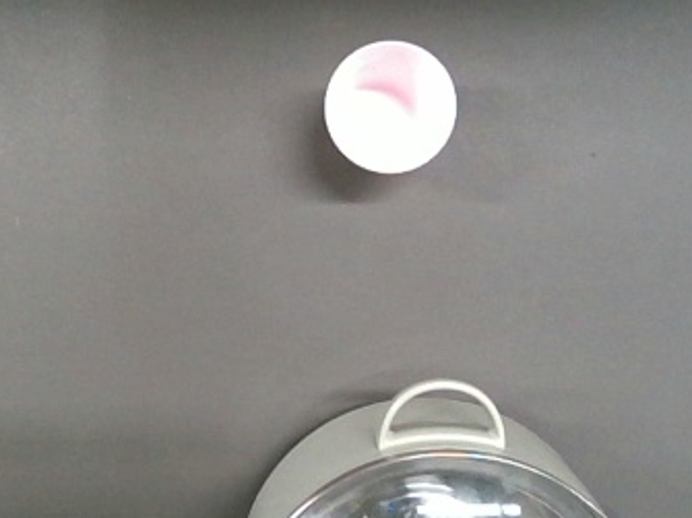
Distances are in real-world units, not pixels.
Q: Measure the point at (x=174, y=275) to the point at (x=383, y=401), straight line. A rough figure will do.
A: ~173mm
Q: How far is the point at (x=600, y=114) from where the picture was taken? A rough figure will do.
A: Depth: 572mm.
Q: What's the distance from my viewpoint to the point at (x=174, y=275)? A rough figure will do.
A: I'd say 557mm.
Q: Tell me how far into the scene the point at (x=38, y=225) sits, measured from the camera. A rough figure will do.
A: The point at (x=38, y=225) sits about 548mm away.
